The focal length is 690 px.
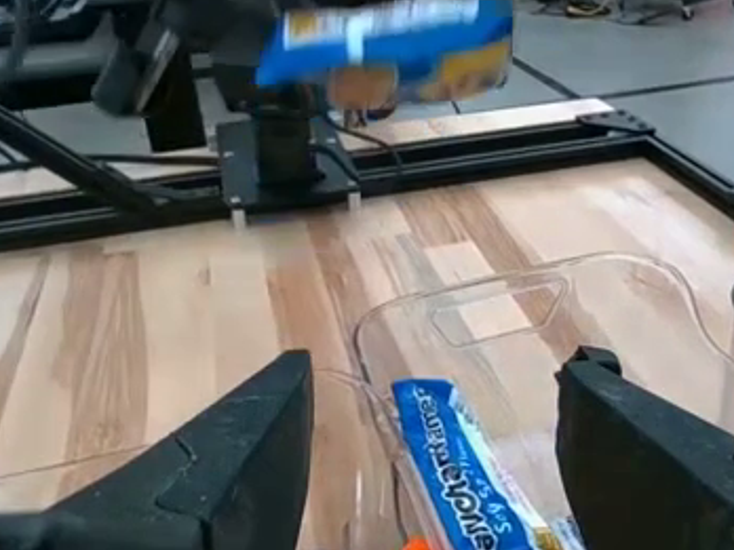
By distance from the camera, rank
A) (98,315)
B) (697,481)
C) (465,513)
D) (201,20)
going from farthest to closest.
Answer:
(98,315), (201,20), (465,513), (697,481)

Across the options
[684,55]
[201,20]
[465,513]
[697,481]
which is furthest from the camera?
[684,55]

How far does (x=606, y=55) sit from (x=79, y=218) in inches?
120.67

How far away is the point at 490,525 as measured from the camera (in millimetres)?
217

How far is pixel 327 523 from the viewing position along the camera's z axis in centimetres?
34.7

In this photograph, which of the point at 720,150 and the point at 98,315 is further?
the point at 720,150

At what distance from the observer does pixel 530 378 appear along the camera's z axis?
0.43 metres

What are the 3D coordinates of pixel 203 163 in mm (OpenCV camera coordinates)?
(-165, -113, 684)

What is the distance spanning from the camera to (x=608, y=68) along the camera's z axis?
9.863 ft

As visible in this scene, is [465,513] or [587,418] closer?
[587,418]

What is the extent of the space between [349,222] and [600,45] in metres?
3.16

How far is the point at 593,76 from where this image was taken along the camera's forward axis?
2934 mm

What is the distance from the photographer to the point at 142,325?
49.5 cm

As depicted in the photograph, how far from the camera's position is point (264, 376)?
0.09m

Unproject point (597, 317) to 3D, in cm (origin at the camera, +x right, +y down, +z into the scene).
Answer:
(16.3, 3.0, 47.5)

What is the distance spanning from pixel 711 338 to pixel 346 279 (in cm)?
26.2

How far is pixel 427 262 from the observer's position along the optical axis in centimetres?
54.2

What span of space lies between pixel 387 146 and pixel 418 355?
292 millimetres

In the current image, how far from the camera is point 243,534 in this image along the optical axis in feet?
0.23

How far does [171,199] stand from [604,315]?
1.234 feet

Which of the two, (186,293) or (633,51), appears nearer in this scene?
(186,293)

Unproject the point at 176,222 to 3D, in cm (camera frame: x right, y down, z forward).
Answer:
(-17.2, -4.8, 61.3)

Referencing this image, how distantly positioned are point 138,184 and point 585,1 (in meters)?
3.93
